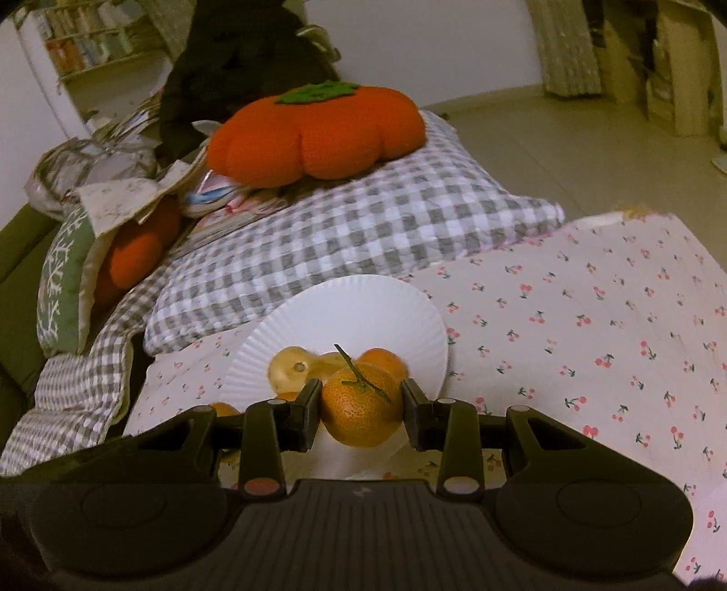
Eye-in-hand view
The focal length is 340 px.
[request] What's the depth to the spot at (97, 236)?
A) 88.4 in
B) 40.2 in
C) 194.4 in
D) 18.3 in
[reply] D) 18.3 in
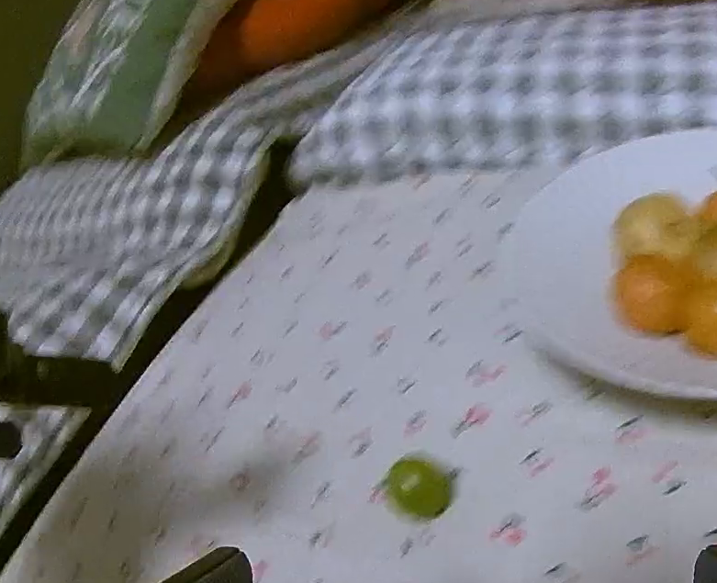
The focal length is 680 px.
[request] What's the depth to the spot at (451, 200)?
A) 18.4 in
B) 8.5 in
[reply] A) 18.4 in
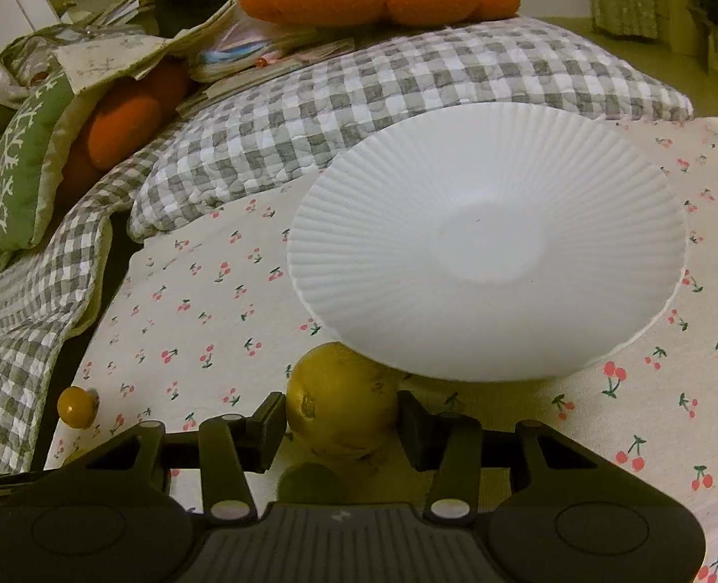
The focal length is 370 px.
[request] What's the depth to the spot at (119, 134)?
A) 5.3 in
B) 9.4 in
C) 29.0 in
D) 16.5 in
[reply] D) 16.5 in
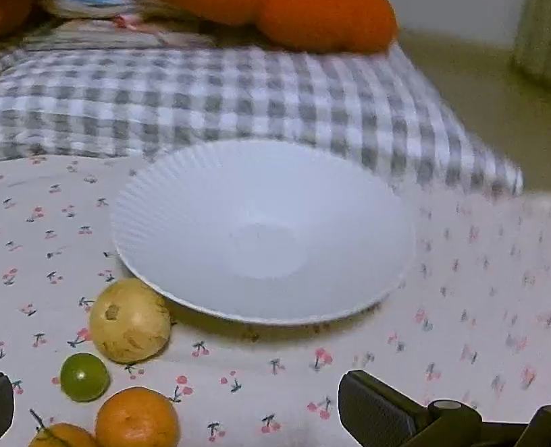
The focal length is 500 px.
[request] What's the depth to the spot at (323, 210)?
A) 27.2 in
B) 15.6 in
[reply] B) 15.6 in
